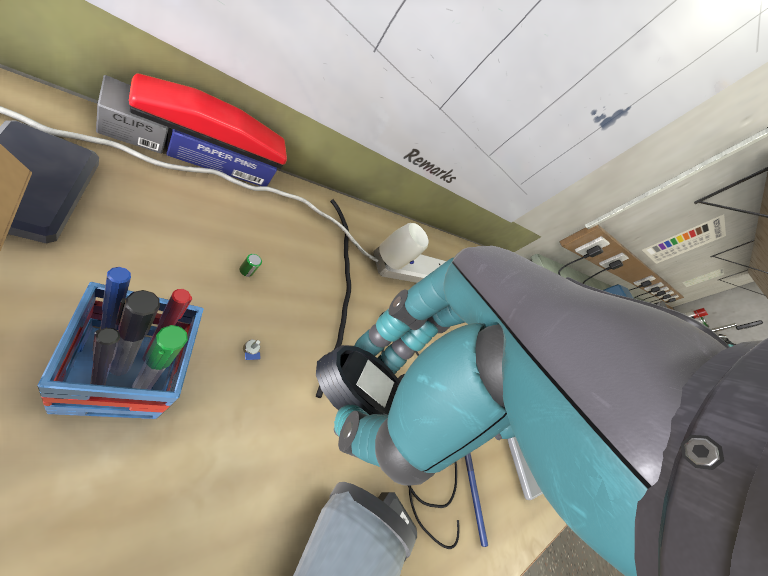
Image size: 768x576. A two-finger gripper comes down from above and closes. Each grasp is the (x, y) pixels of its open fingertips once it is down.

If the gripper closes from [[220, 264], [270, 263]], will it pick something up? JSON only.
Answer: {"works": true}

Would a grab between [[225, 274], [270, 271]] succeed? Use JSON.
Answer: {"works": true}

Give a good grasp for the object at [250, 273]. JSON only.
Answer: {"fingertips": [[233, 259], [262, 278]]}

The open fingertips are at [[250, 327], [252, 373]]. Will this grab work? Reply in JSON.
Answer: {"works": true}

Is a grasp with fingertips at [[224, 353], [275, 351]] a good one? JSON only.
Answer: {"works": true}

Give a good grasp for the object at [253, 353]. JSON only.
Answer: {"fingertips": [[233, 350], [268, 349]]}

